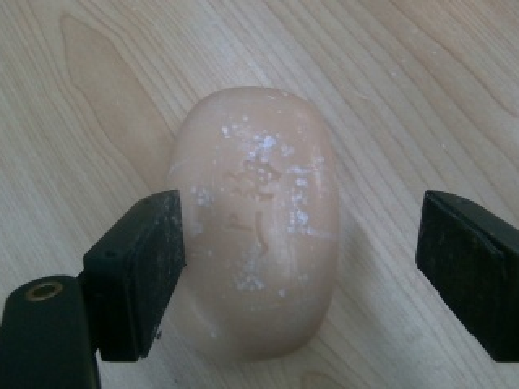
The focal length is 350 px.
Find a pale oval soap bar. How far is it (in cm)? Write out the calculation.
Position in the image: (252, 174)
Opposite edges: (252, 359), (255, 88)
Size in pixels = √((255 - 252)² + (359 - 88)²) = 271 px
Physical size ≈ 8.8 cm
Distance = focal length × physical size / size in pixels = 350 × 8.8 / 271 = 11.4 cm
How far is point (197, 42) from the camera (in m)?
0.149
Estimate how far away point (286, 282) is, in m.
0.104
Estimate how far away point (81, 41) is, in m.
0.149
